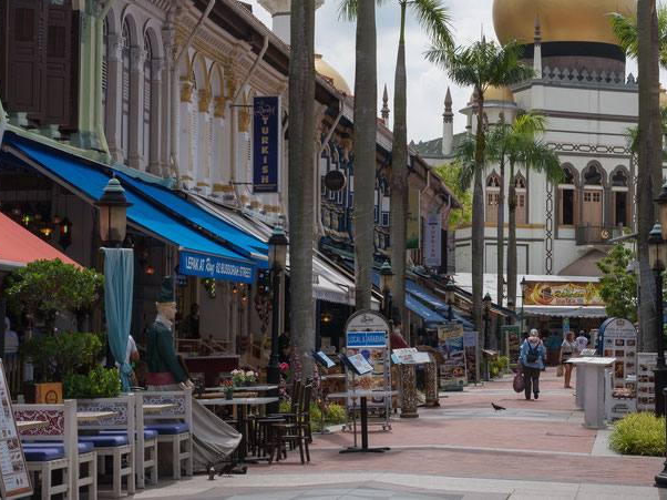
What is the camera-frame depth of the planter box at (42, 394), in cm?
1235.9
